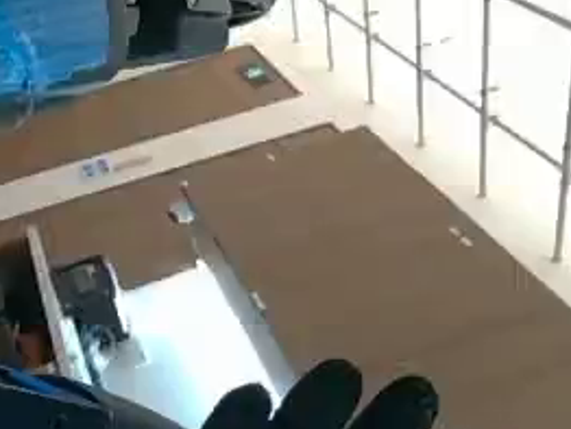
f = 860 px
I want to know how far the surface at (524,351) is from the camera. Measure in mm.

The surface at (524,351) sits about 3230 mm away.

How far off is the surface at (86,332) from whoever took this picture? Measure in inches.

132.9 in or so.

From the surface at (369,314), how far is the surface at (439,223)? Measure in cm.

Roughly 66.0 cm in a straight line.

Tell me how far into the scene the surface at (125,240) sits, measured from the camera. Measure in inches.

It's roughly 153.5 in from the lens.

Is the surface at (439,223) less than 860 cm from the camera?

Yes.

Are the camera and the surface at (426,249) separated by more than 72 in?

Yes.

